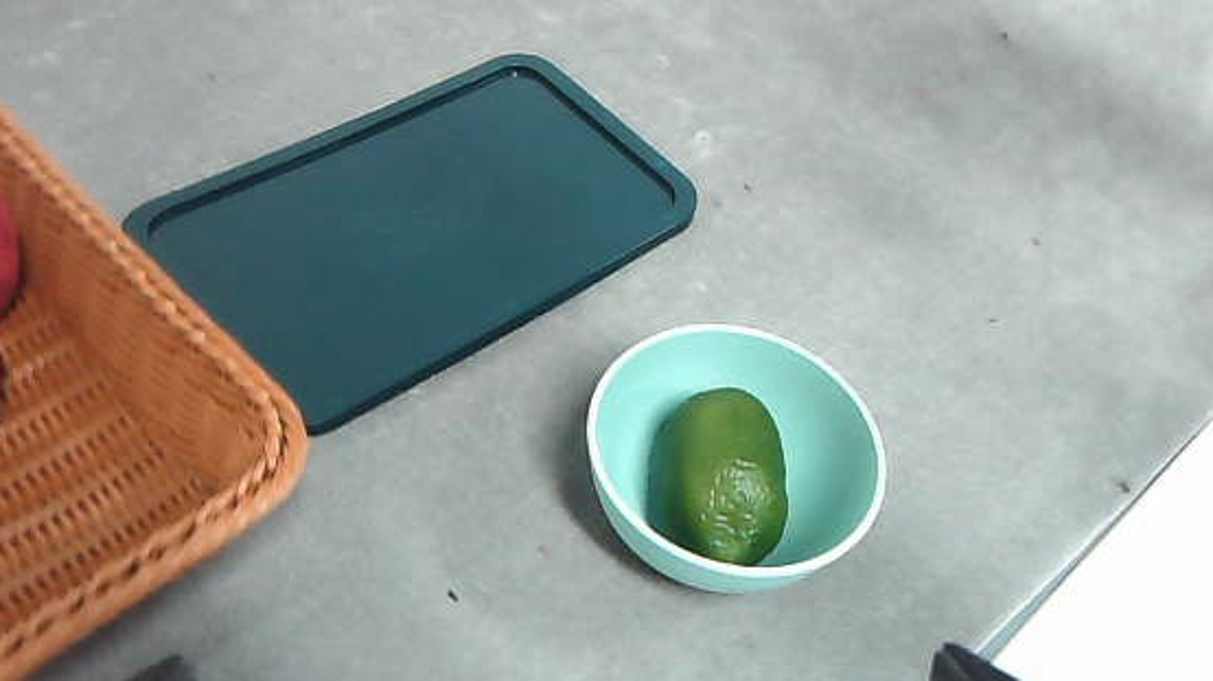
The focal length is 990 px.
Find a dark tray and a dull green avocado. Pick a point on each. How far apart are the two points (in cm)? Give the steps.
Dark tray: pixel (384, 246), depth ≈ 50.7 cm
Dull green avocado: pixel (719, 502), depth ≈ 39.9 cm
Offset in the image plane ≈ 19.8 cm
Depth offset = 50.7 − 39.9 = 10.8 cm
Distance = √(offset in the image plane² + depth offset²) = √(19.8² + 10.8²) = 22.6 cm
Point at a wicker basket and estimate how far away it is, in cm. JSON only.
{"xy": [141, 439], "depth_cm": 41.8}
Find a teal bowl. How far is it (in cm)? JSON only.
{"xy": [837, 469], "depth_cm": 42.4}
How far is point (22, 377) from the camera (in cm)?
42.8
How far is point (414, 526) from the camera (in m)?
0.422
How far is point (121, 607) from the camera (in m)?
0.330
